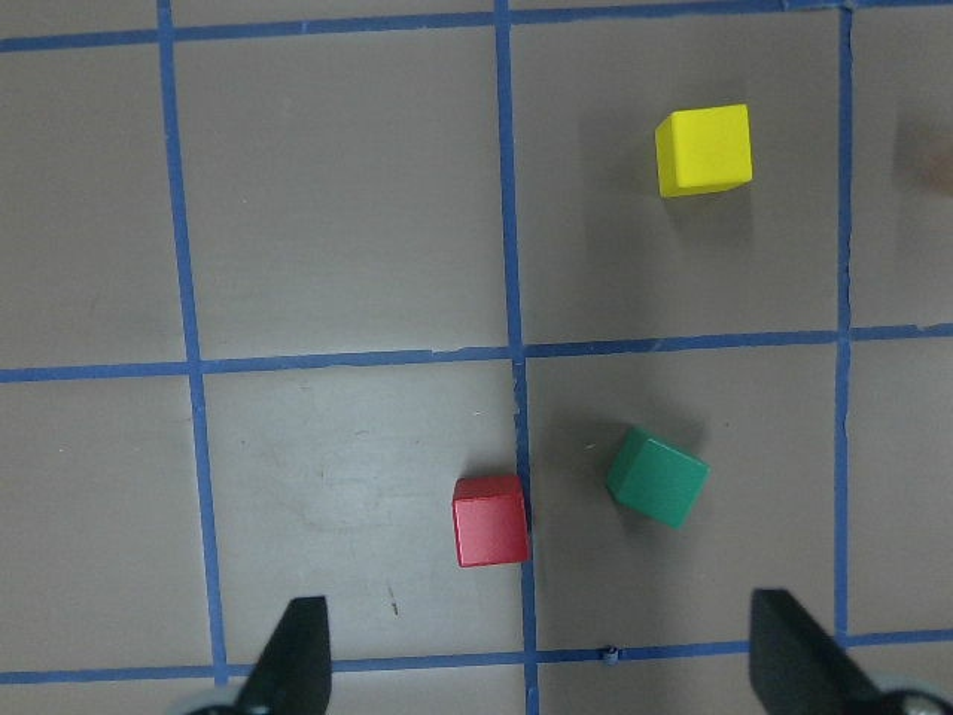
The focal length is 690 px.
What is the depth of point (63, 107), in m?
0.491
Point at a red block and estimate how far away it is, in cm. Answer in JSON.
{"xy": [487, 502], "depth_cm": 46.8}
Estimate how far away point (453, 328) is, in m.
0.508
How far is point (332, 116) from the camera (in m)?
0.492
